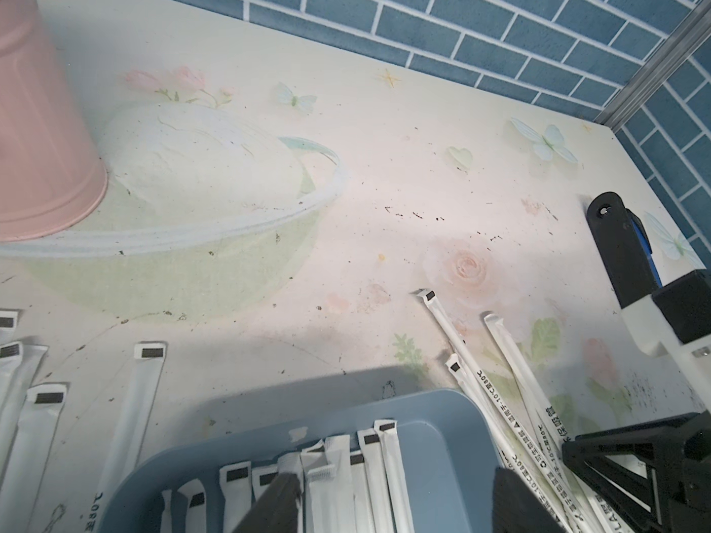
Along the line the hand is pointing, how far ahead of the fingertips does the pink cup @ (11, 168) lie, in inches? 4.4 in ahead.
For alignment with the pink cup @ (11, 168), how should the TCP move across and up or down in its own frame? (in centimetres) It's 18.8 cm left and 6.0 cm up in the gripper's frame.
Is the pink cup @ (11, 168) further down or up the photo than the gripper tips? The pink cup @ (11, 168) is further up in the photo.
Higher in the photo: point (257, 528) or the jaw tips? The jaw tips are higher in the photo.
